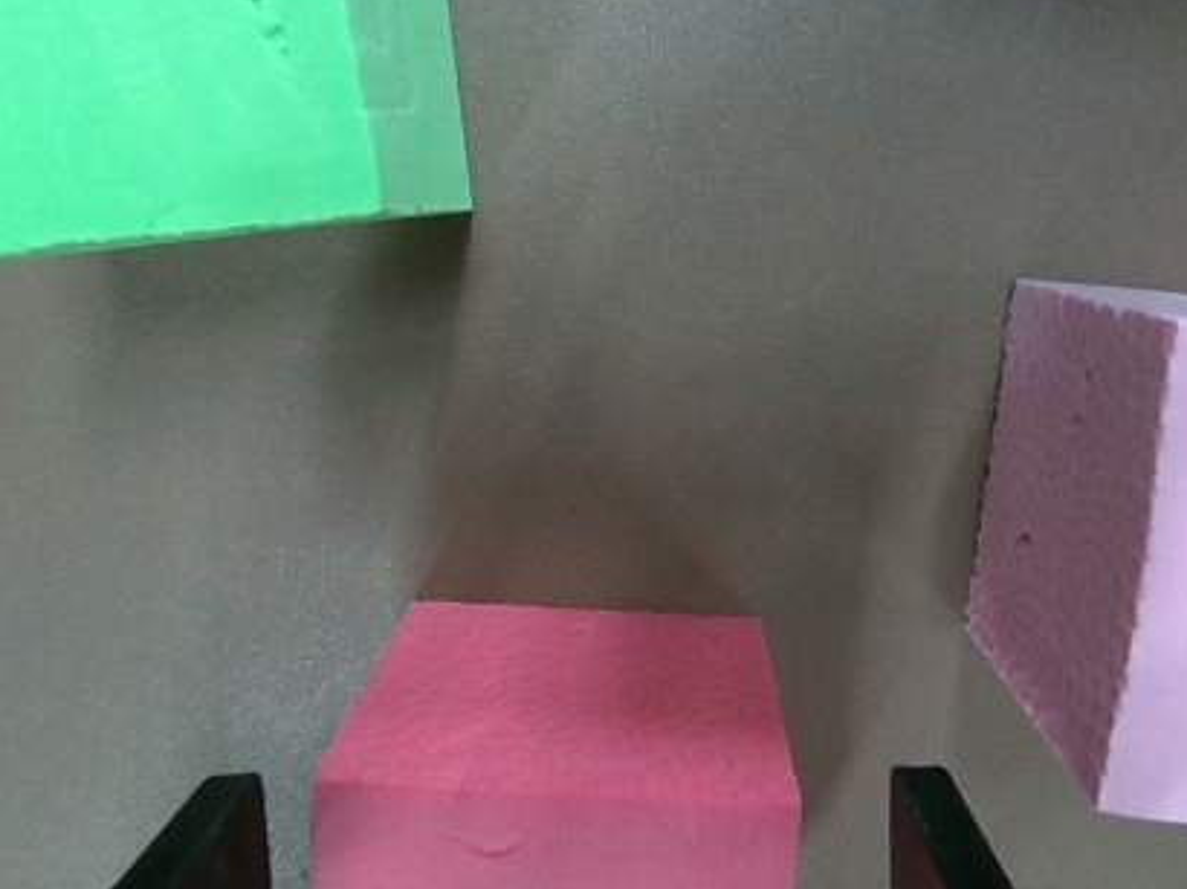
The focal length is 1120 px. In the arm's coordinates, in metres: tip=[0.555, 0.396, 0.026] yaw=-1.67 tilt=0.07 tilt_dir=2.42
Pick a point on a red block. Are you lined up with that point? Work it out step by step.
Red block: at (563, 818)
Where the gripper would land: (579, 794)
Offset right in the picture ≈ 0.001 m
Offset up in the picture ≈ 0.016 m, ignoring height (the point only appears below the landing spot because of the viewpoint)
Picture right, in the arm's axes = (cos(yaw), sin(yaw)) = (cos(-1.67), sin(-1.67)) = (-0.099, -0.995)
Picture up, in the arm's axes = (-sin(yaw), cos(yaw)) = (0.995, -0.099)
Move = offset right · picture right + offset up · picture up = 0.001 · (-0.099, -0.995) + 0.016 · (0.995, -0.099) = (0.016, -0.003) m
Target = tip + move = (0.555, 0.396) + (0.016, -0.003) = (0.571, 0.393) m
Length of the move = √(0.016² + (-0.003)²) = 0.016 m
Lined up (within 0.02 m)? 0.016 < 0.02, so yes
